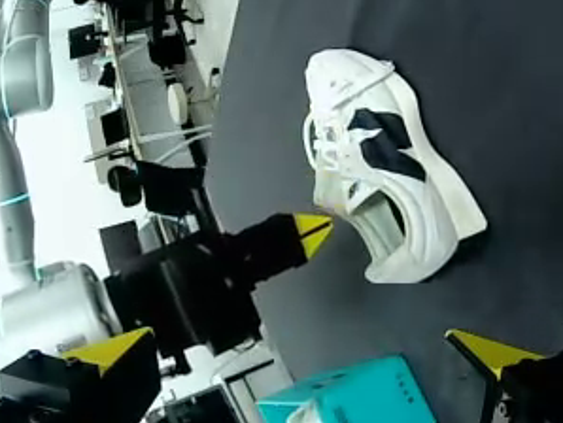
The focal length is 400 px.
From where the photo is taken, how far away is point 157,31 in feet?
10.764

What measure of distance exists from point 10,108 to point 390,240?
63.7cm

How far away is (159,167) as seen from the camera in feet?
8.683

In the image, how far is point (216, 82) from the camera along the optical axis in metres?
3.192

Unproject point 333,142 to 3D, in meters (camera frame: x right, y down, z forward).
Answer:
(0.051, -0.068, 0.387)

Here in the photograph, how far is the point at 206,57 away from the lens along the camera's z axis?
10.775 feet

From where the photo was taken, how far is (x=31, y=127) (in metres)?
3.619

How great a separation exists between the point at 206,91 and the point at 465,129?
347.4 cm

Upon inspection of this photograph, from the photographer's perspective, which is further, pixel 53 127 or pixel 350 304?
pixel 53 127

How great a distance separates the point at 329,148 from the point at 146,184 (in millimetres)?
2285

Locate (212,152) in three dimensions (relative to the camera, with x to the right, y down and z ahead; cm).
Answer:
(-19.4, -16.5, 109.7)

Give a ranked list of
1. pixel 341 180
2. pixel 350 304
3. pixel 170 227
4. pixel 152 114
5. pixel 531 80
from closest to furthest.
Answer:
pixel 531 80 → pixel 341 180 → pixel 350 304 → pixel 170 227 → pixel 152 114

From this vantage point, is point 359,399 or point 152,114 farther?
point 152,114

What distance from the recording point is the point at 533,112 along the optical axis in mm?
273

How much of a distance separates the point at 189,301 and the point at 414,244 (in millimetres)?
201

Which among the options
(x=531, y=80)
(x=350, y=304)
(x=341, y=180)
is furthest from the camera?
(x=350, y=304)

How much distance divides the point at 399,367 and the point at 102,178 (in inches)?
138.77

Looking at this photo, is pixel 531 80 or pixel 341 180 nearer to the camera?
pixel 531 80

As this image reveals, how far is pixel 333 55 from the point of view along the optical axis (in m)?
0.424

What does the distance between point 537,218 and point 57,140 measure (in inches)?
168.65

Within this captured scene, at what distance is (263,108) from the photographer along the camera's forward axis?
2.397 feet

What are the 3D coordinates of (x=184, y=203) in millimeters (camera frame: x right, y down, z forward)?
(-644, -52, 2590)

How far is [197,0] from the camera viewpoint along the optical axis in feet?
10.380
